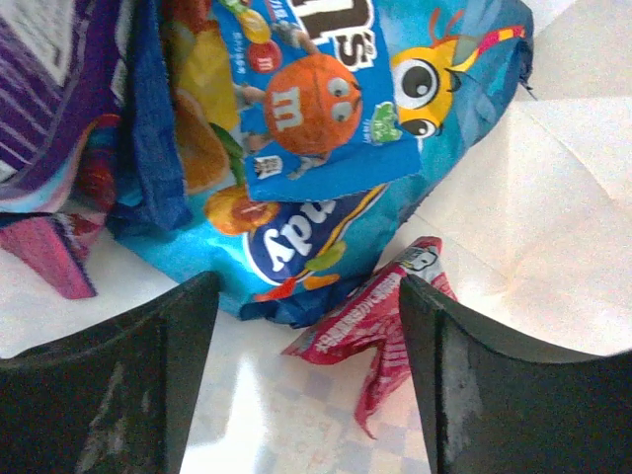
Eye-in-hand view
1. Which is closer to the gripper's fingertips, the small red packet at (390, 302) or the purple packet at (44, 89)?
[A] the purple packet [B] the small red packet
B
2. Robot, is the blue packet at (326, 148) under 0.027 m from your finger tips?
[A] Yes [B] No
B
